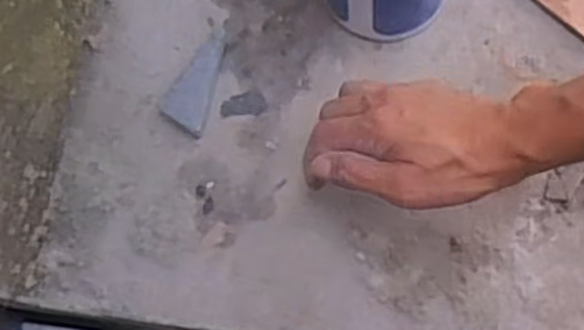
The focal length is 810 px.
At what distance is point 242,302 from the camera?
597mm

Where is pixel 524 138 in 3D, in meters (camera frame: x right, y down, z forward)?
(0.138, -0.016, 0.473)

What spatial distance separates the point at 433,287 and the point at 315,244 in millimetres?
91

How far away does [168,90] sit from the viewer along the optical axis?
2.038 feet

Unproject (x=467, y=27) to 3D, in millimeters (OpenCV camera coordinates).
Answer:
(139, -109, 634)

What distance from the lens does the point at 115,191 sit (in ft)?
2.048

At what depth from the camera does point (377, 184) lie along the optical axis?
0.503 meters

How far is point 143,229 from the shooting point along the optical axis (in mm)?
614

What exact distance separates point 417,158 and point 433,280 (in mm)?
127

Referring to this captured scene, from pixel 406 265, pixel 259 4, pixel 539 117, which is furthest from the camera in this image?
pixel 259 4

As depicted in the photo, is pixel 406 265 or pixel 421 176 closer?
pixel 421 176

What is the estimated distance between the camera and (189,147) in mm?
627

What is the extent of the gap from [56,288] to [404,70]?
0.304 meters

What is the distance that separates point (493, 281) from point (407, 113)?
6.00 inches

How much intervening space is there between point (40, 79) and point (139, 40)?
0.102 meters

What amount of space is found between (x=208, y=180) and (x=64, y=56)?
139 millimetres

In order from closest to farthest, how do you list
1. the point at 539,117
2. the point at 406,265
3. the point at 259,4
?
the point at 539,117 < the point at 406,265 < the point at 259,4

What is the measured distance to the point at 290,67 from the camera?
2.083 feet

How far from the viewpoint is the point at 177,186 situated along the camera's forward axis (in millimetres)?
621

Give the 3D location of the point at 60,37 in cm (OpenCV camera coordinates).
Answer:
(-16.6, -9.2, 60.0)

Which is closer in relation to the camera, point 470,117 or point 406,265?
point 470,117

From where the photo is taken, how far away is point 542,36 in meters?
0.624

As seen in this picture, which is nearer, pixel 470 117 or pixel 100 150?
pixel 470 117
